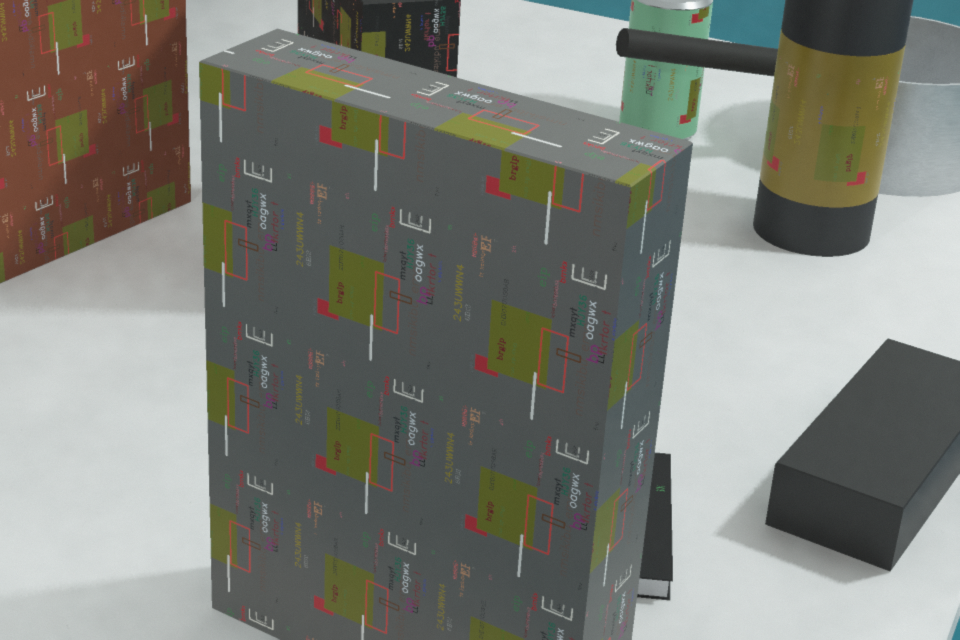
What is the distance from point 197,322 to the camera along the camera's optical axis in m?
1.131

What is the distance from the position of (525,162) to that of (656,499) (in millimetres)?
343

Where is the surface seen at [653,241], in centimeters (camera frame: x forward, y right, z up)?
(67.9, 6.8, 3.1)

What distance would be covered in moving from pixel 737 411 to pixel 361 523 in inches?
13.93

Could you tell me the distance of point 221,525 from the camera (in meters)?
0.844

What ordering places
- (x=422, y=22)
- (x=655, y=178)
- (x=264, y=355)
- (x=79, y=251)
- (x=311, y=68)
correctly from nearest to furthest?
(x=655, y=178) < (x=311, y=68) < (x=264, y=355) < (x=422, y=22) < (x=79, y=251)

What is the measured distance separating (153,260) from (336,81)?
51.7cm

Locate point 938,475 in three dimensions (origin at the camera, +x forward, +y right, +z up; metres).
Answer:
(0.966, 0.256, -0.087)

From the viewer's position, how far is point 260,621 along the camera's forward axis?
85.6 cm

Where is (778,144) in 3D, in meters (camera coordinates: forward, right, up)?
(1.252, 0.216, 0.127)

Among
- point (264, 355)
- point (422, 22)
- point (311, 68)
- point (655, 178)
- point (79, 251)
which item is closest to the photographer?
point (655, 178)

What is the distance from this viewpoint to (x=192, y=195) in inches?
51.26

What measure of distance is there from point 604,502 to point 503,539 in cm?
5.4

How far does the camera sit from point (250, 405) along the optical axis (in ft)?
2.622

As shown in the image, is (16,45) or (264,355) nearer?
(264,355)

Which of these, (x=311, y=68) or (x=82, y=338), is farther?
(x=82, y=338)

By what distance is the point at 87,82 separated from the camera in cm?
116.6

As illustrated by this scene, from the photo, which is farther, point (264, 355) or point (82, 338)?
point (82, 338)

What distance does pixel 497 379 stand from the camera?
714 millimetres

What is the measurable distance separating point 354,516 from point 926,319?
0.549 metres

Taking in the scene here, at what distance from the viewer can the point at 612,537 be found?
2.428 ft

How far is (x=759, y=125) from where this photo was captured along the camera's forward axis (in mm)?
1490

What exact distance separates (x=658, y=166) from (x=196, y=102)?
86.9 cm
